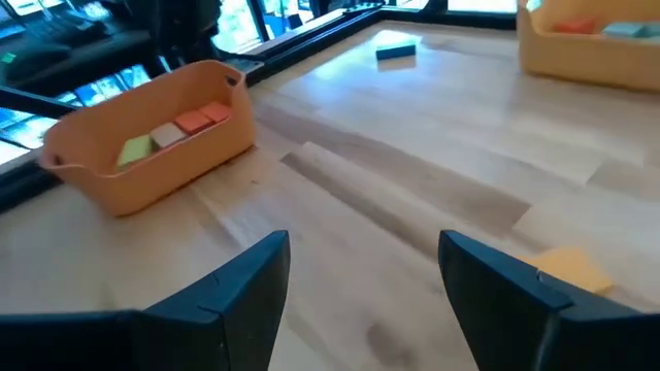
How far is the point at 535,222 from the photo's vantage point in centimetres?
23.9

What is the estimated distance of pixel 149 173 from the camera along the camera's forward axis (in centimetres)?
32.9

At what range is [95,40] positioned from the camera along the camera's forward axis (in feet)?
2.495

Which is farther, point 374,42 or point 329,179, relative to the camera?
point 374,42

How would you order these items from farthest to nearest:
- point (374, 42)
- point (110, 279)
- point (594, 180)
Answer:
point (374, 42) > point (110, 279) > point (594, 180)

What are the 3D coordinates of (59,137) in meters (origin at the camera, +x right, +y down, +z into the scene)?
(-0.302, -0.053, 0.362)

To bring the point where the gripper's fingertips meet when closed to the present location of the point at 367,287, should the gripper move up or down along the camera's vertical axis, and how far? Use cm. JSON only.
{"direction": "down", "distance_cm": 5.0}

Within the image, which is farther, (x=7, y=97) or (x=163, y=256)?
(x=7, y=97)

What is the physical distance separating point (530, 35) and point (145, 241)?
0.449 m

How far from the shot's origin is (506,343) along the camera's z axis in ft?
0.234

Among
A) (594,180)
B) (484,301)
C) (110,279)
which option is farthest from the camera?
(110,279)

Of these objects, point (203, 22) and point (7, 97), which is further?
point (203, 22)

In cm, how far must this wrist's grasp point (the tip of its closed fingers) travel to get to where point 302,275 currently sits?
15.0

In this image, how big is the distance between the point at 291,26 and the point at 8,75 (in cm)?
205.6

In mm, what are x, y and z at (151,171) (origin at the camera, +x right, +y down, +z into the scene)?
(-183, -14, 329)

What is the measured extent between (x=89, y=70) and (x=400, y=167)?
74.4 cm

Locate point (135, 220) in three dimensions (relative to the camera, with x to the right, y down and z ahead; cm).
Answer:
(-20.6, 3.4, 34.1)

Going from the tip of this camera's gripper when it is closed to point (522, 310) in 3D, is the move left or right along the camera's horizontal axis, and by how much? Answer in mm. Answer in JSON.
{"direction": "right", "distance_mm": 26}

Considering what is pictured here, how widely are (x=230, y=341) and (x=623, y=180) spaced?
30.3cm

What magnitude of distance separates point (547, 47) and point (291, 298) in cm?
36.6

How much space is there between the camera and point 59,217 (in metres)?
0.374

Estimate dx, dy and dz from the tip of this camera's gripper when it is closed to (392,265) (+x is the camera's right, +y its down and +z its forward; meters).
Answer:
(0.028, 0.037, 0.128)

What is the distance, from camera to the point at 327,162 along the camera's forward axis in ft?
1.137

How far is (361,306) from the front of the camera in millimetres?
219

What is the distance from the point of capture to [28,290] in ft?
0.970

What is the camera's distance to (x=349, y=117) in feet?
1.332

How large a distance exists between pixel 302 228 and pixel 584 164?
236 mm
